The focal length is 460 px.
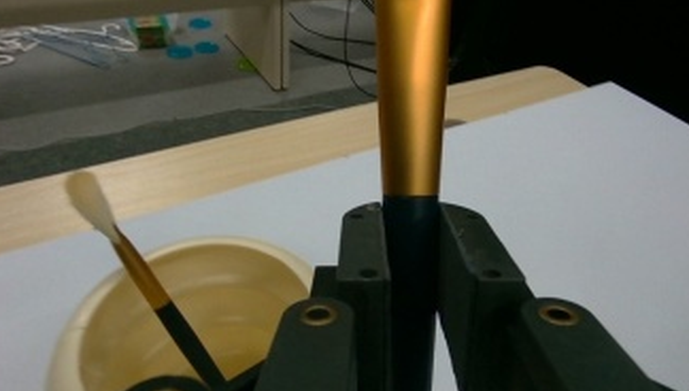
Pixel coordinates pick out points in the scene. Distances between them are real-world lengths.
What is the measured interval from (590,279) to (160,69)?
1.854 metres

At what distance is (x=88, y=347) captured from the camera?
16.2cm

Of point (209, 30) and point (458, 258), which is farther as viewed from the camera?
point (209, 30)

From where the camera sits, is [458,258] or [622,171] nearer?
[458,258]

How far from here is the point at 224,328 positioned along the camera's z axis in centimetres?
21.7

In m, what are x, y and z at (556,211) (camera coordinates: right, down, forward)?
(0.178, 0.013, 0.378)

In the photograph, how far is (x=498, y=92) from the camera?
22.41 inches

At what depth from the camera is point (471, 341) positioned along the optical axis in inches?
2.82

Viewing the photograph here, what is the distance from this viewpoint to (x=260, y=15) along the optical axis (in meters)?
1.699

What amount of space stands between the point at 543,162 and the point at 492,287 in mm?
399

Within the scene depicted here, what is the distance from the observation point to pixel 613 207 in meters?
0.389

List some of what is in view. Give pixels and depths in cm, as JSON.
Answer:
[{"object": "smaller brush", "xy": [128, 264], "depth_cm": 16.8}, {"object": "large makeup brush", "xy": [411, 115], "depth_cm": 8.3}]

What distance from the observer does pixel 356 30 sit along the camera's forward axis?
2.217 metres

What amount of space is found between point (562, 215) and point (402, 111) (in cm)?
34.0

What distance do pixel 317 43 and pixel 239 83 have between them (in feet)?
1.590

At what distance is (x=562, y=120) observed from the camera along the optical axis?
1.615ft

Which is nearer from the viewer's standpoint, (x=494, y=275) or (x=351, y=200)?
(x=494, y=275)

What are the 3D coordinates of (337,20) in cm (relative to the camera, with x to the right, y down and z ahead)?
(-3.4, -87.5, 233.7)
